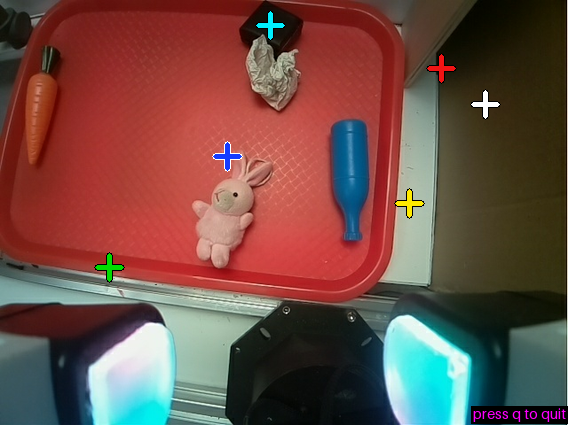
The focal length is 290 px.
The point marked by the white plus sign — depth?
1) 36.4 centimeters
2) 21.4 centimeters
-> 2)
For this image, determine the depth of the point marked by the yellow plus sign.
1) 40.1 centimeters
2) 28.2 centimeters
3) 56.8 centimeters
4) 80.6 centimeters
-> 2)
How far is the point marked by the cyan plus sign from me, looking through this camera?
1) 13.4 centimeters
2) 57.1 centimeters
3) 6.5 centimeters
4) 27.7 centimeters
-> 4)
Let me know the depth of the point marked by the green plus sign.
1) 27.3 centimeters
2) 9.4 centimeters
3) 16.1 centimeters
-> 1)
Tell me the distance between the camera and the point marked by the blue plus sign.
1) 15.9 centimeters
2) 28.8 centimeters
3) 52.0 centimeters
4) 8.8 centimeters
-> 2)
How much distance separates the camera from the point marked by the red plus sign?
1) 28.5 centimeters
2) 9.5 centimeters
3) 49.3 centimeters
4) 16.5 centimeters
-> 1)
